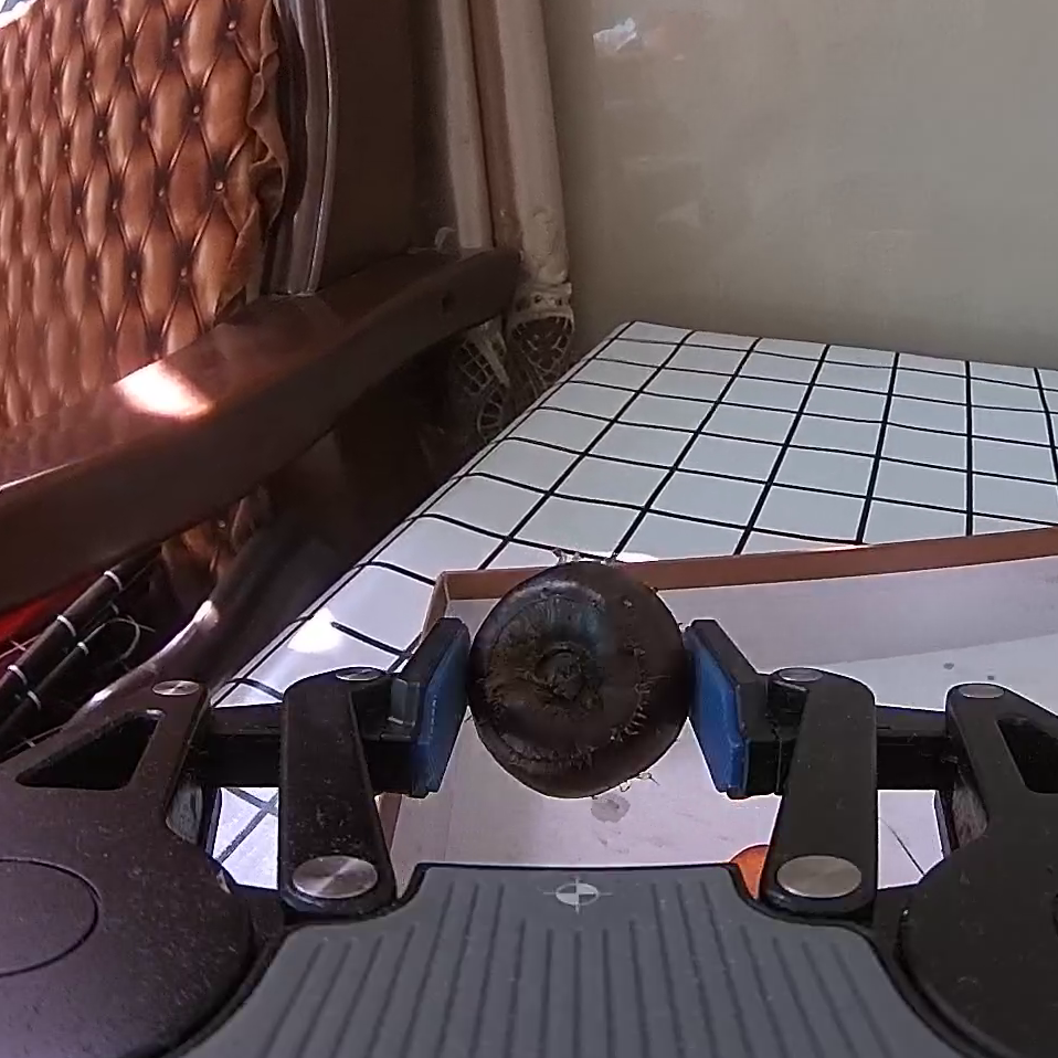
The span of the dark round fruit from edge to edge is 1.5in.
The distance between the lens and the dark round fruit is 5.2in.
